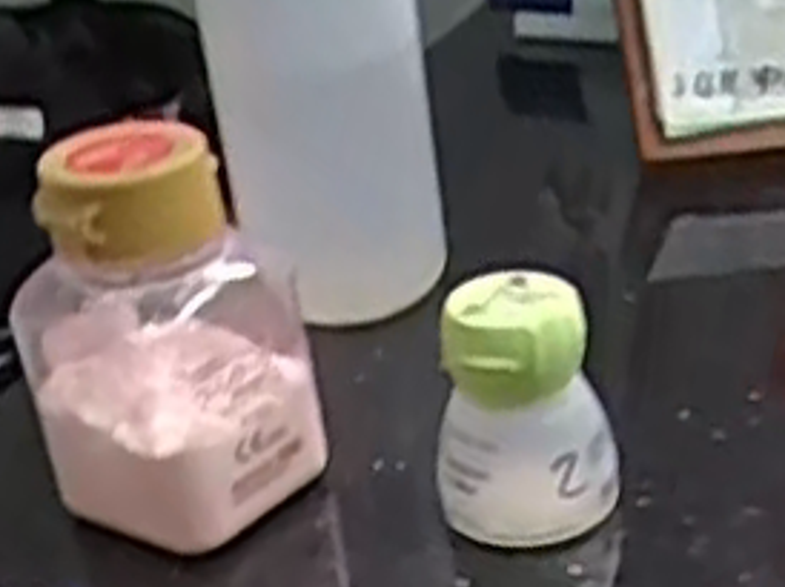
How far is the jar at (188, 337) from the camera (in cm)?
31.2
